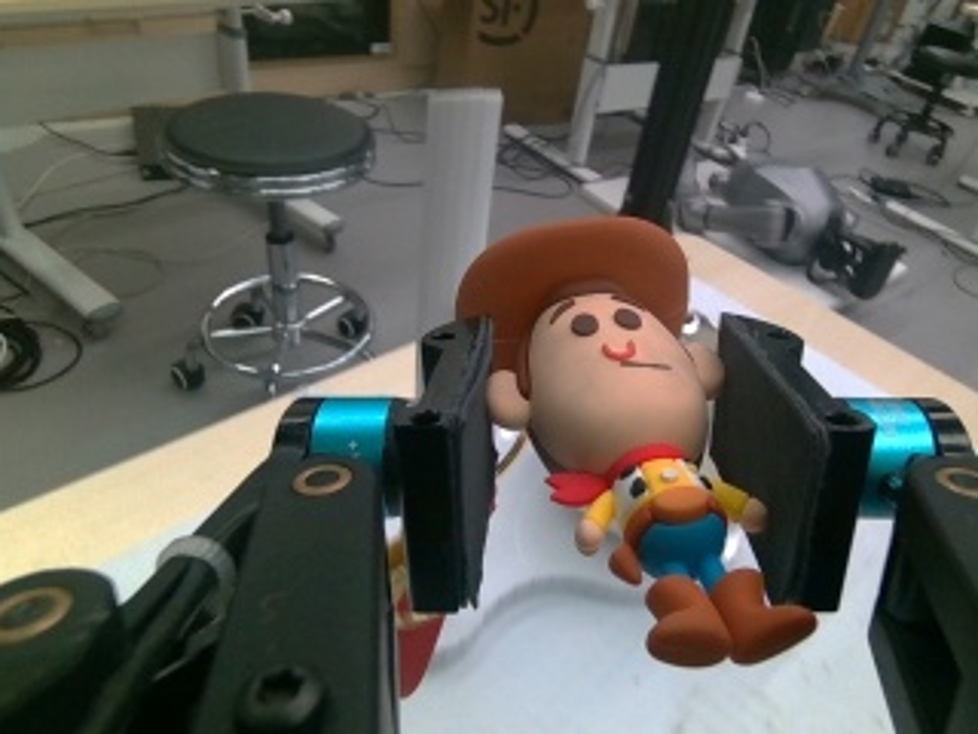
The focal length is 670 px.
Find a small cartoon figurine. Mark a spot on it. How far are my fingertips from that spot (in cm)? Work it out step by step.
Where the fingertips would meet: pixel (603, 411), depth ≈ 11.4 cm
Small cartoon figurine: pixel (603, 386), depth ≈ 9.8 cm
Ahead = object depth - fingertip depth = 9.8 - 11.4 = -1.6 cm
Right of the fingertips ≈ -0.1 cm
Down from the fingertips ≈ -0.5 cm
Straight-line distance = √(ahead² + right² + down²) = √((-1.6)² + (-0.1)² + (-0.5)²) = 1.7 cm
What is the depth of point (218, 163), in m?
0.927
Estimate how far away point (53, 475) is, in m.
1.087
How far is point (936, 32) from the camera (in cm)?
337.2
